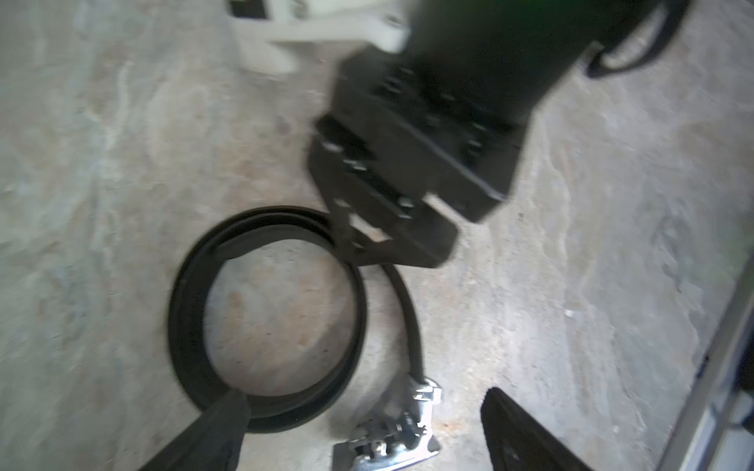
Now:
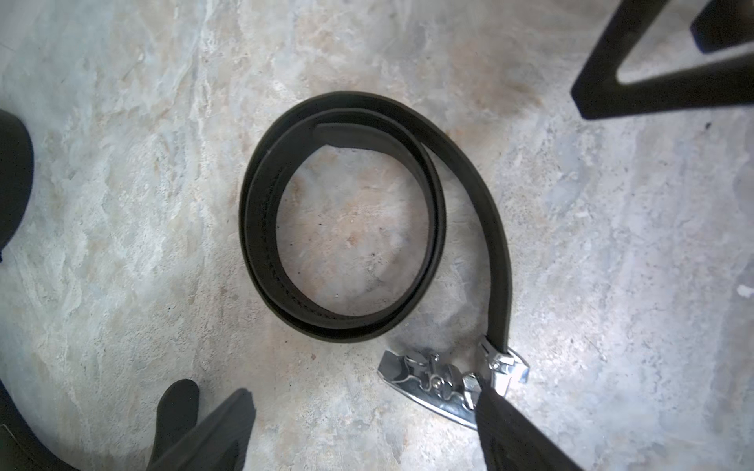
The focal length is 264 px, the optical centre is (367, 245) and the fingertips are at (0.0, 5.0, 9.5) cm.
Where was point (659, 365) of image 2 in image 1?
[544, 378]
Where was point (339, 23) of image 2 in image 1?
[257, 154]
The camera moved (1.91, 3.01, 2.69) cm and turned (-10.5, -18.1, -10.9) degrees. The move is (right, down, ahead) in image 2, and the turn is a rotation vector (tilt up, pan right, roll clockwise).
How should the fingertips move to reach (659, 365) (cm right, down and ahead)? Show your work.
Match in image 1: (544, 378)
Lens distortion: small, but non-square pixels can throw off triangulation
Depth by eye ≈ 14.2 cm
Right of the camera ≈ 15.8 cm
Down from the camera ≈ 6.0 cm
From the fingertips = (right, down, depth) - fingertips = (15.8, 6.0, 14.2) - (0.0, 5.0, 9.5) = (15.8, 1.0, 4.7) cm
Between the fingers? no
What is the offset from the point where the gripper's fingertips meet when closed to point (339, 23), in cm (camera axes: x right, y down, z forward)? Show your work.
Match in image 1: (257, 154)
Lens distortion: small, but non-square pixels can throw off triangulation
Depth by eye ≈ 19.8 cm
Right of the camera ≈ -2.1 cm
Down from the camera ≈ -15.6 cm
From the fingertips = (right, down, depth) - fingertips = (-2.1, -15.6, 19.8) - (0.0, 5.0, 9.5) = (-2.1, -20.6, 10.3) cm
Between the fingers? no
